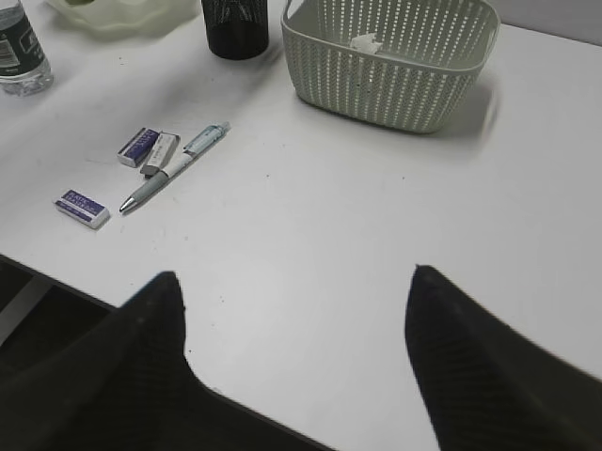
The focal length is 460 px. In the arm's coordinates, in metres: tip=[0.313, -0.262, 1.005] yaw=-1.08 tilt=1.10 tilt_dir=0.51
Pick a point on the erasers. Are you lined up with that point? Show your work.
Erasers: at (83, 209)
Where the gripper would land, going straight down: below the image
Gap right in the image ≈ -0.190 m
Gap up in the image ≈ 0.201 m
Image right, in the arm's axes = (cos(yaw), sin(yaw)) = (cos(-1.08), sin(-1.08)) = (0.471, -0.882)
Image up, in the arm's axes = (-sin(yaw), cos(yaw)) = (0.882, 0.471)
Move = gap right · image right + gap up · image up = -0.190 · (0.471, -0.882) + 0.201 · (0.882, 0.471) = (0.088, 0.262) m
New position = tip + move = (0.313, -0.262) + (0.088, 0.262) = (0.401, 0.000) m
Length of the move = √(0.088² + 0.262²) = 0.276 m
Lined up (within 0.02 m)? 0.276 ≥ 0.02, so no
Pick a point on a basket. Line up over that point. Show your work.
Basket: at (390, 76)
Where the gripper would land, going straight down: below the image
Gap right in the image ≈ 0.087 m
Gap up in the image ≈ 0.306 m
Image right, in the arm's axes = (cos(yaw), sin(yaw)) = (cos(-1.08), sin(-1.08)) = (0.471, -0.882)
Image up, in the arm's axes = (-sin(yaw), cos(yaw)) = (0.882, 0.471)
Move = gap right · image right + gap up · image up = 0.087 · (0.471, -0.882) + 0.306 · (0.882, 0.471) = (0.311, 0.067) m
New position = tip + move = (0.313, -0.262) + (0.311, 0.067) = (0.624, -0.195) m
Length of the move = √(0.311² + 0.067²) = 0.318 m
Lined up before the move (within 0.02 m)? 0.318 ≥ 0.02, so no
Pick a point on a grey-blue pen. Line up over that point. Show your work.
Grey-blue pen: at (174, 168)
Where the gripper would land, going straight down: below the image
Gap right in the image ≈ -0.119 m
Gap up in the image ≈ 0.252 m
Image right, in the arm's axes = (cos(yaw), sin(yaw)) = (cos(-1.08), sin(-1.08)) = (0.471, -0.882)
Image up, in the arm's axes = (-sin(yaw), cos(yaw)) = (0.882, 0.471)
Move = gap right · image right + gap up · image up = -0.119 · (0.471, -0.882) + 0.252 · (0.882, 0.471) = (0.166, 0.224) m
New position = tip + move = (0.313, -0.262) + (0.166, 0.224) = (0.479, -0.038) m
Length of the move = √(0.166² + 0.224²) = 0.279 m
Lined up before the move (within 0.02 m)? 0.279 ≥ 0.02, so no
